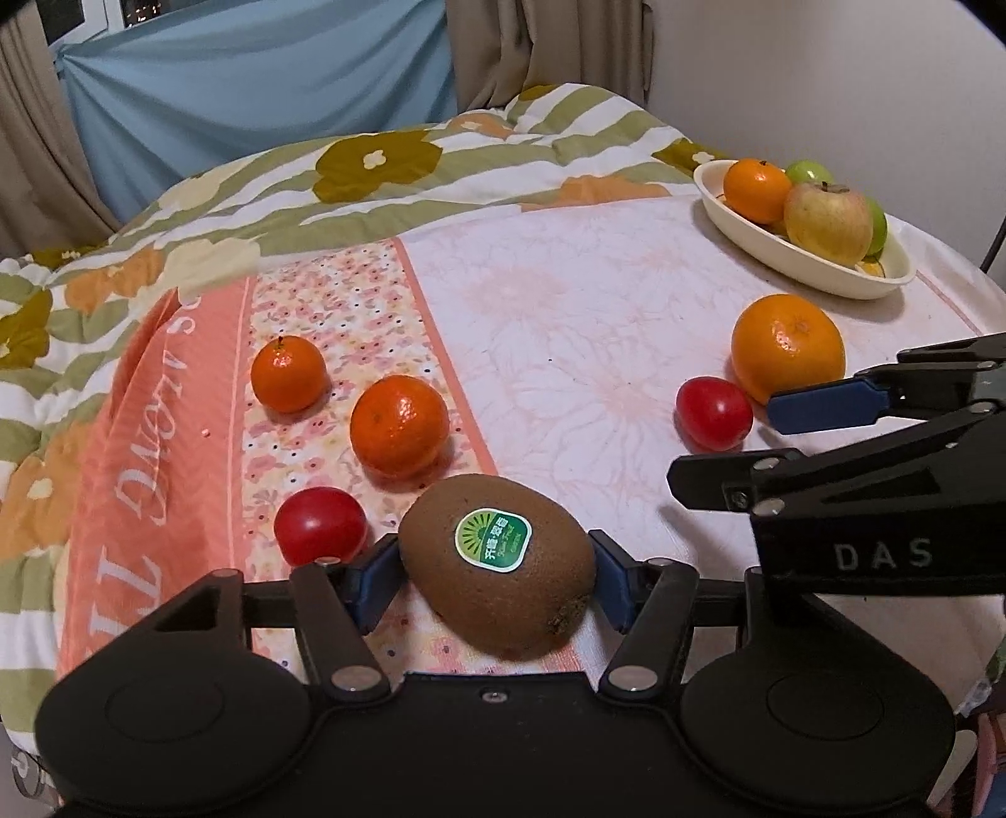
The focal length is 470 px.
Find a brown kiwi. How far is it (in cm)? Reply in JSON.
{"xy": [525, 611], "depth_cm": 11.9}
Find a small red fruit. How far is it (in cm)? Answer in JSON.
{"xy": [322, 521], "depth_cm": 14.9}
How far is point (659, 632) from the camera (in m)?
0.07
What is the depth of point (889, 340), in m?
0.23
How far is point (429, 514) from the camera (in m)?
0.14
